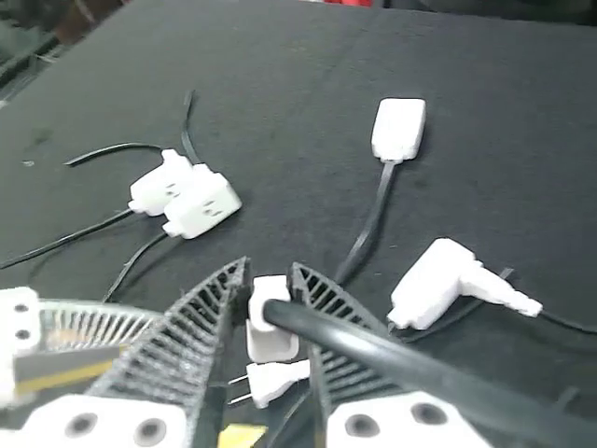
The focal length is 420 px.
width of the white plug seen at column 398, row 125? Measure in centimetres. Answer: Around 3.6 centimetres, I'd say.
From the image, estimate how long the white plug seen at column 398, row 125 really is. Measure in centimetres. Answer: Roughly 5.1 centimetres at its longest.
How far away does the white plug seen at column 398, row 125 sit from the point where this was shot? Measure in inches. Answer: I'd estimate 12.4 inches.
